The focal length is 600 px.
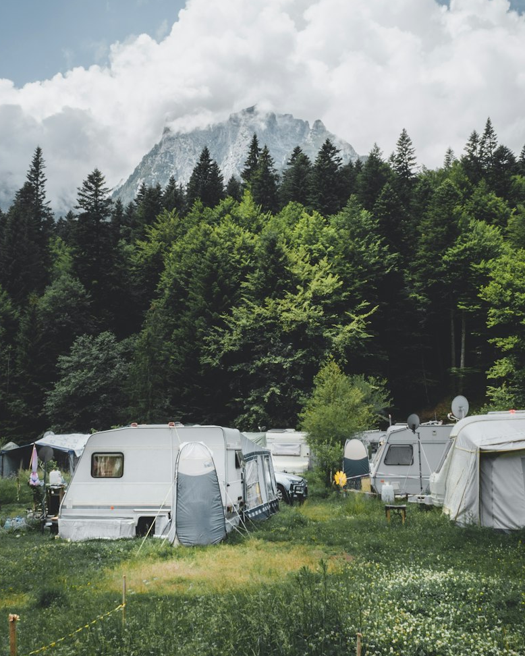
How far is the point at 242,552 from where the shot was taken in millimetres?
12226

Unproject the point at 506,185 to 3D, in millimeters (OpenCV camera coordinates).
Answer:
(26097, -15189, 64806)

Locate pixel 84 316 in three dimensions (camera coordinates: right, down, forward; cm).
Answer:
(-1467, -91, 4955)

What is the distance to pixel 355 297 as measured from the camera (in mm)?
44342

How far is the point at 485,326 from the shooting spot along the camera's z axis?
4594cm

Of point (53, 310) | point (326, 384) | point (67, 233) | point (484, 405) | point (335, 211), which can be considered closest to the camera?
point (326, 384)

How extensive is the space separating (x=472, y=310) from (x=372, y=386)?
45.0ft

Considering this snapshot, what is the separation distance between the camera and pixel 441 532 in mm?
13092

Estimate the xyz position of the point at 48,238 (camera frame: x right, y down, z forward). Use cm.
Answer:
(-2442, -1018, 6892)

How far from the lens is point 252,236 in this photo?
4763 centimetres

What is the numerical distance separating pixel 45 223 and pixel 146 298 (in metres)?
26.7

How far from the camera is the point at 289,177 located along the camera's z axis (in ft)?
214

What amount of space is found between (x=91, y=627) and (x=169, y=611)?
1.08 meters

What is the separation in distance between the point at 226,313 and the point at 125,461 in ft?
92.6

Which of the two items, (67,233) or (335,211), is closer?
(335,211)

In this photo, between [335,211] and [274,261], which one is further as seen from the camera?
[335,211]

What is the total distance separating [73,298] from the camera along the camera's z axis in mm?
49184

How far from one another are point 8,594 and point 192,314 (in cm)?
3401

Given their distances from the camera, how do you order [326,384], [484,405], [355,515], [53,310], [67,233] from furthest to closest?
[67,233] > [53,310] > [484,405] > [326,384] > [355,515]

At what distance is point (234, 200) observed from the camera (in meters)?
61.6

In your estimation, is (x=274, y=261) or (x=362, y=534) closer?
(x=362, y=534)

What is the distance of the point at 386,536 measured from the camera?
1304cm

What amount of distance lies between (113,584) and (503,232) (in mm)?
50245
